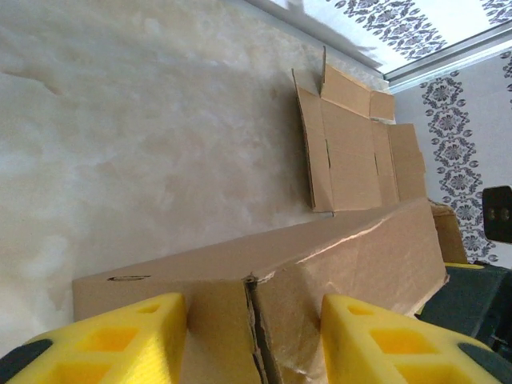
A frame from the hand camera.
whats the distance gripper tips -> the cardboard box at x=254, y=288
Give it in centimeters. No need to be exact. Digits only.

2

